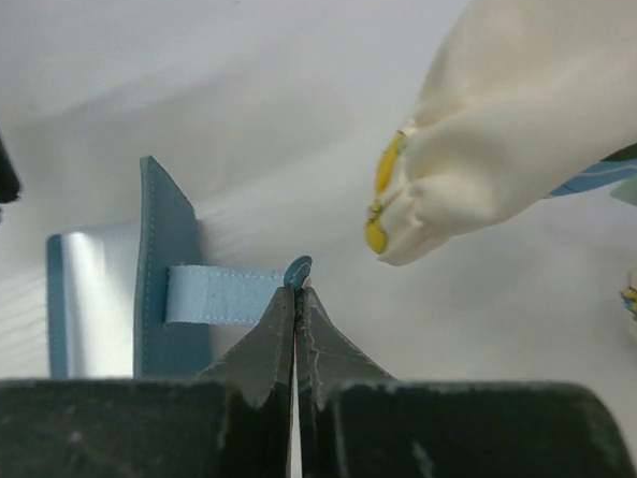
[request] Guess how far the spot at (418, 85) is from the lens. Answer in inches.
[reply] About 11.4 inches from the camera.
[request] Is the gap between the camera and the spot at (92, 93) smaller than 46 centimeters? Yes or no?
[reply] Yes.
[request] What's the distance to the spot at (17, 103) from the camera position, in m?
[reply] It's 0.264 meters away.
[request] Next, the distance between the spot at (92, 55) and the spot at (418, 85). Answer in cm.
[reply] 20.0 centimeters or so.
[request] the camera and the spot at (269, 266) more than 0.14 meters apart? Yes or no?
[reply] Yes.
